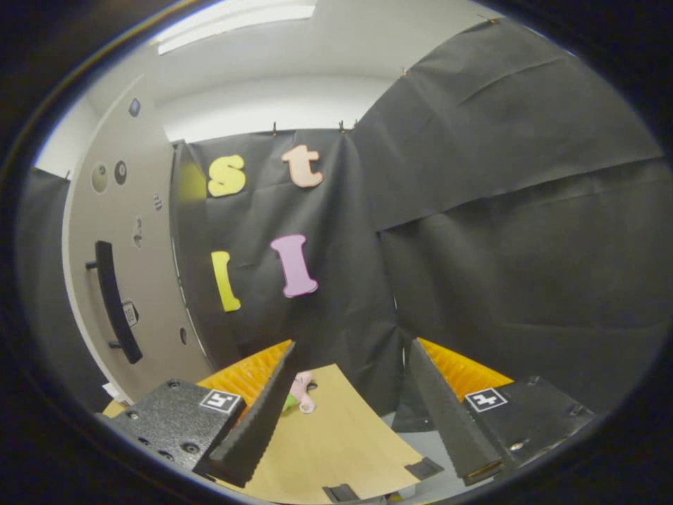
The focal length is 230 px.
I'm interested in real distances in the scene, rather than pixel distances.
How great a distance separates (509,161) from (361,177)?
823mm

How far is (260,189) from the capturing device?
105.9 cm

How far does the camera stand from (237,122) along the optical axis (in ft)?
3.698

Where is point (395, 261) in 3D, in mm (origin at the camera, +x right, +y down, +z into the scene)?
(283, 52, 1055)

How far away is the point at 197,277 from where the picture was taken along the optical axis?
1.920 feet

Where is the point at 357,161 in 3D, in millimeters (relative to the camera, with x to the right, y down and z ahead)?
(111, -571, 1143)

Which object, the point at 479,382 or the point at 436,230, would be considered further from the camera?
the point at 436,230

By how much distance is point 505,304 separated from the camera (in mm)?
514

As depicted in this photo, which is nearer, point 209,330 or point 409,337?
point 209,330

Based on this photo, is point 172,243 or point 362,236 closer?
point 172,243

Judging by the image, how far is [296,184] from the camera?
1.086 metres

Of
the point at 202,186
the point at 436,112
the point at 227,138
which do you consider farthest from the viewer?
the point at 227,138

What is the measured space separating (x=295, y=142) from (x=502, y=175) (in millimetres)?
1054

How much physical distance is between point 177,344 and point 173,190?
42.9 cm

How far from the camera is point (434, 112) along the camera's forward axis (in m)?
0.575

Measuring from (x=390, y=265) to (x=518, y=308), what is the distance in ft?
2.305

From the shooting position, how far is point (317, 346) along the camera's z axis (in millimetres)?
1074

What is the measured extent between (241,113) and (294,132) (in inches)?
19.94

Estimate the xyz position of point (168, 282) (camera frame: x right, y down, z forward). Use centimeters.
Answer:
(-39.9, 7.8, 41.9)

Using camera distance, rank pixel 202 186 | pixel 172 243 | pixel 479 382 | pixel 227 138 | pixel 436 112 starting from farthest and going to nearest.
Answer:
1. pixel 227 138
2. pixel 202 186
3. pixel 436 112
4. pixel 172 243
5. pixel 479 382

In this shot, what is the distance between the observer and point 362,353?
111.9 cm

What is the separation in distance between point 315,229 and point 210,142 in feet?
2.890

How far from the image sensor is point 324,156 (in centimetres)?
113.1
